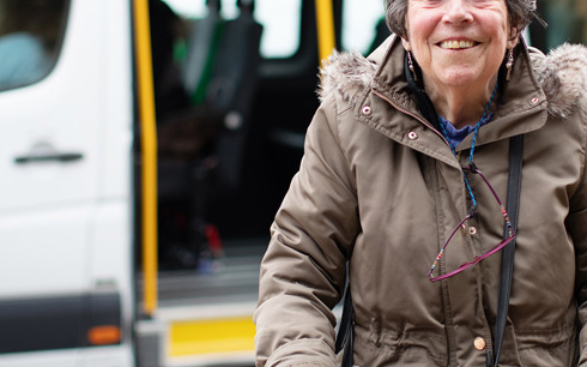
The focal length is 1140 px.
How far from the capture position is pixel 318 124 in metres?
2.22

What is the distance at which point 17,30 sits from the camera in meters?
4.34

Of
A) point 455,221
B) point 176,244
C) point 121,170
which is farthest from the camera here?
point 176,244

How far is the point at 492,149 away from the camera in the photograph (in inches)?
83.3

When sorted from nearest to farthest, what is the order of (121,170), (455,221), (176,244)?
(455,221) < (121,170) < (176,244)

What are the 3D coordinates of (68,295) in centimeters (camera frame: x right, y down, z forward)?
(-81, 41, 424)

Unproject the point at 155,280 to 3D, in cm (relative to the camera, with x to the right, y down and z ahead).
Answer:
(-55, 38, 464)

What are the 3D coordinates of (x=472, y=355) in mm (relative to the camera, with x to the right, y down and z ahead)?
(328, 315, 2093)

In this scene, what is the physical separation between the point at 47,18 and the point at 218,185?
1.88m

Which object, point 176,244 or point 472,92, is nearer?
point 472,92

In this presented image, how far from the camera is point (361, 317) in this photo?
2.18 m

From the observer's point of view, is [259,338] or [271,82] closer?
[259,338]

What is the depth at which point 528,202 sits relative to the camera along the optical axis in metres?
2.09

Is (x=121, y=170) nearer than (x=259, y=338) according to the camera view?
No

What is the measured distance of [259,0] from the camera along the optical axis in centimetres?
682

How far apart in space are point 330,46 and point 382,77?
2416 mm

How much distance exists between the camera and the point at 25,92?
4.22 m

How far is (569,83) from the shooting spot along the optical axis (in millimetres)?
2152

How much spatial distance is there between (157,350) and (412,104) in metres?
2.52

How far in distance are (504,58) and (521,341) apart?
54 centimetres

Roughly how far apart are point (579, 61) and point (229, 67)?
12.9 ft

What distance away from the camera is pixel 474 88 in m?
2.13

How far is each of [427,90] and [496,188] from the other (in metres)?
0.25
